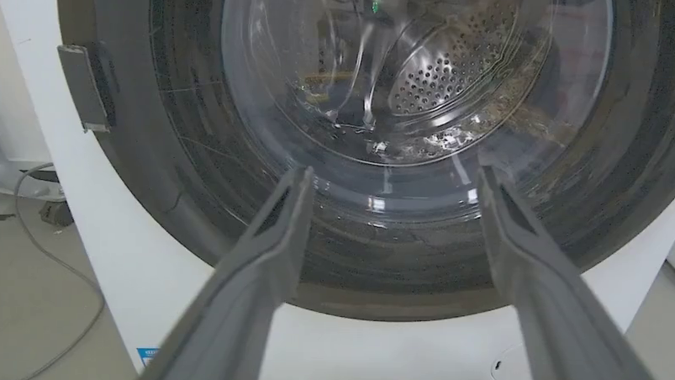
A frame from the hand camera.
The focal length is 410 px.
Going straight from the washing machine door near column 415, row 90 to the spot at pixel column 377, row 36 covers six centimetres.
The washing machine door near column 415, row 90 appears at a camera distance of thirty-six centimetres.
Relative to the camera, the spot at pixel column 377, row 36 sits at a depth of thirty-three centimetres.
The distance between the lens and the spot at pixel column 543, row 69 is thirty-three centimetres.
